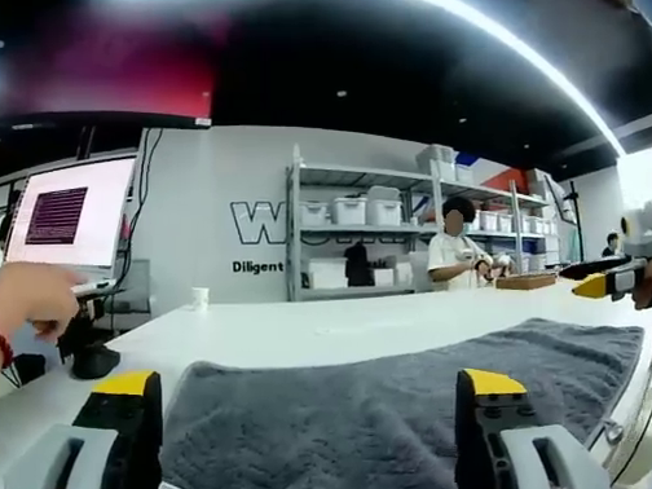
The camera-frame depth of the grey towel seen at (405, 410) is 0.2 m.
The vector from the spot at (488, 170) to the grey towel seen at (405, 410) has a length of 4.9 m.
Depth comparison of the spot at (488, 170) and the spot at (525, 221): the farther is the spot at (488, 170).
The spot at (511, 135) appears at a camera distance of 3.2 m.
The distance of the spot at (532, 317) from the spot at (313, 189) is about 2.6 m.
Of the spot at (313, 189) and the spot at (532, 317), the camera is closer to the spot at (532, 317).
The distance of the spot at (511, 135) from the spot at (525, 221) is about 1.3 m.
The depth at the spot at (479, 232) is 3.0 m.
